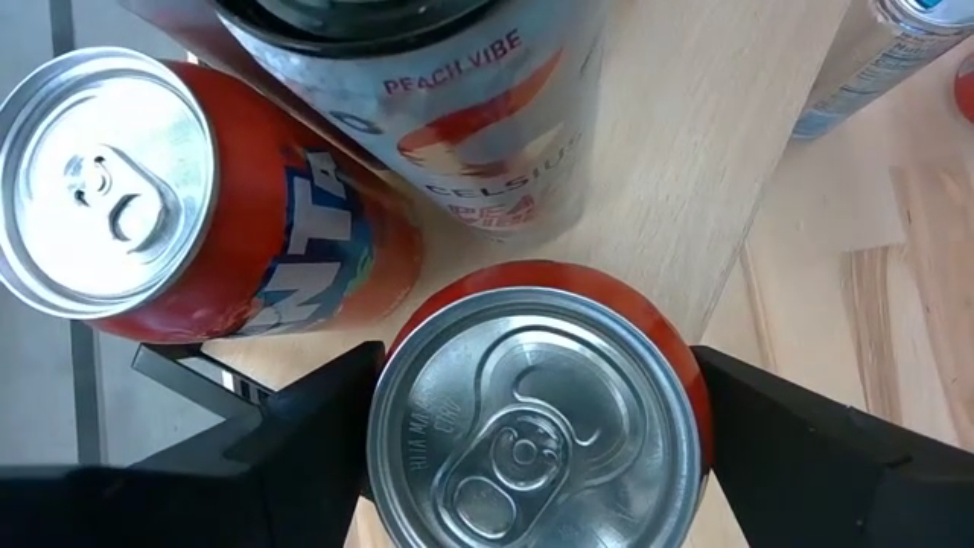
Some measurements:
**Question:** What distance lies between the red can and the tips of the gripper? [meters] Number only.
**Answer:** 0.027

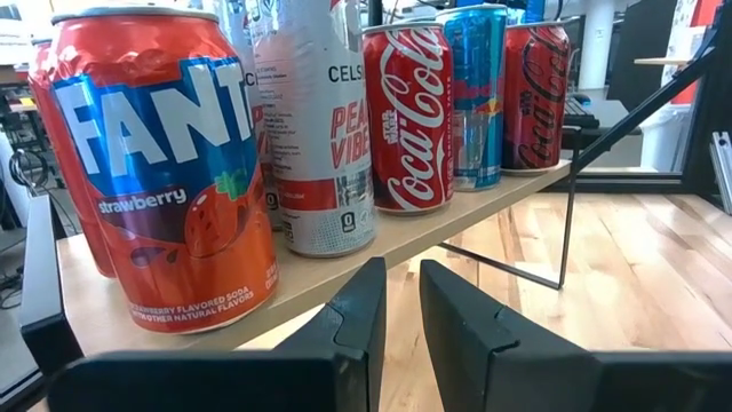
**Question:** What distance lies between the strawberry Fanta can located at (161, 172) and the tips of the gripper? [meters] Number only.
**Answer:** 0.090

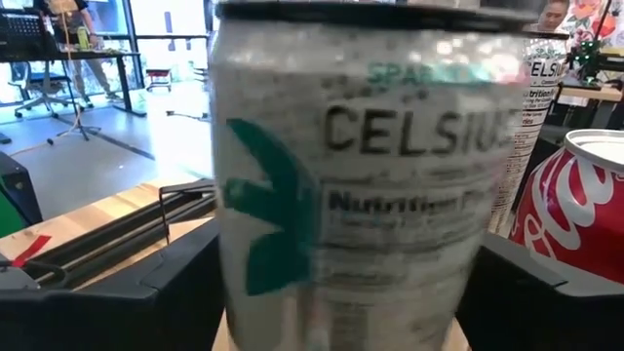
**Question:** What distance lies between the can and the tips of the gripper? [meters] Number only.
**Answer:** 0.058

